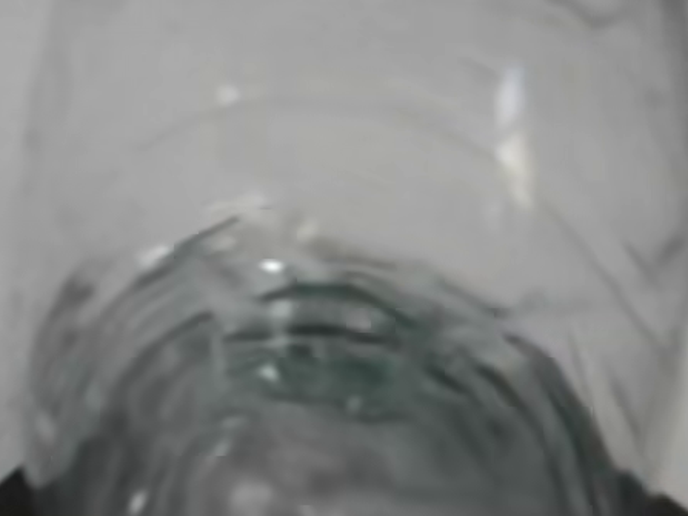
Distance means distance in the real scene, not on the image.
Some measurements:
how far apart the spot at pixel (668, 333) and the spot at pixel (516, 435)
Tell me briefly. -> Best guess: 0.166 metres.
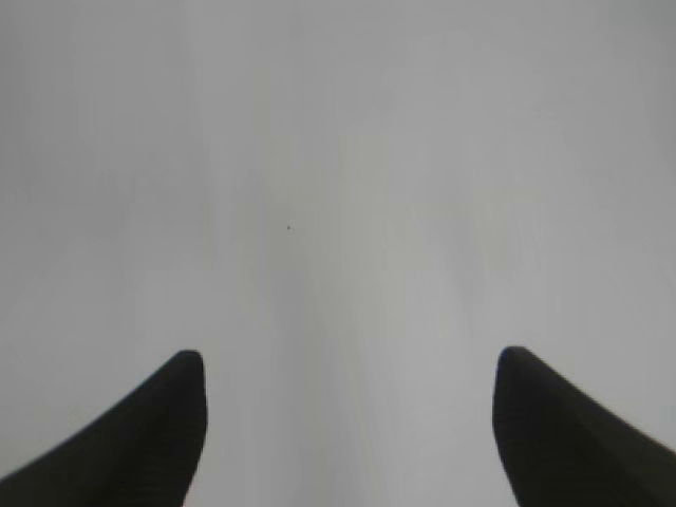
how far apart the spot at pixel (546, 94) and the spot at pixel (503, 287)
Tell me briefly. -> Best guess: 0.098 metres.
